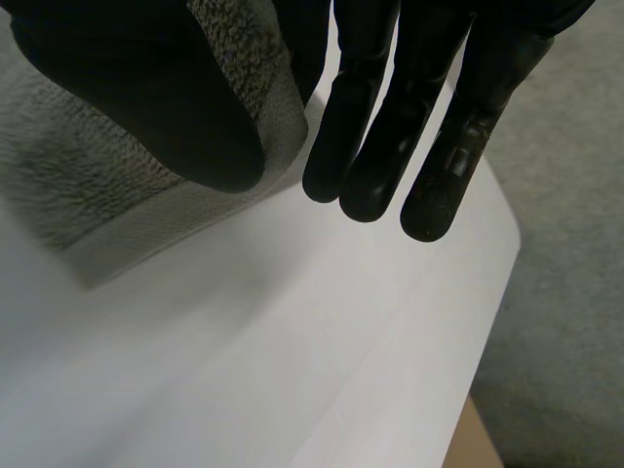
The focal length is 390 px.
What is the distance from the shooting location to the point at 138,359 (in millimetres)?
180

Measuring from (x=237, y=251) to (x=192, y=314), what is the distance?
0.049 m

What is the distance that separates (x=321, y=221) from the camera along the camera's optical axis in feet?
0.985

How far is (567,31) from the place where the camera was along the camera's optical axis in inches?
21.02

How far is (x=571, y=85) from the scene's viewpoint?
1.824 ft

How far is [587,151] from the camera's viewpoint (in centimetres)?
57.9

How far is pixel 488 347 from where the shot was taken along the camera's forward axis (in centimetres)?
83.7

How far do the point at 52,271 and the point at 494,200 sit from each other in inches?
24.51

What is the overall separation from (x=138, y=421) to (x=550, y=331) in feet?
2.583

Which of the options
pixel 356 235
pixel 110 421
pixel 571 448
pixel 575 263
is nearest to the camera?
pixel 110 421

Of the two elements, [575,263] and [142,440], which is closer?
[142,440]

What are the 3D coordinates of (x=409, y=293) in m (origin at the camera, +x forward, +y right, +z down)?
(0.362, 0.096, 0.060)

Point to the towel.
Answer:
(253,88)

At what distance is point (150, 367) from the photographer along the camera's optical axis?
0.599ft

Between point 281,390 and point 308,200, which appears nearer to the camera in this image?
point 281,390

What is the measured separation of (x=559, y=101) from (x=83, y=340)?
672 millimetres

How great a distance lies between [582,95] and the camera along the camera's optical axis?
0.554 meters

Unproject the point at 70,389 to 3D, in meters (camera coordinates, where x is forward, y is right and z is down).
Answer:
(0.158, -0.099, 0.066)
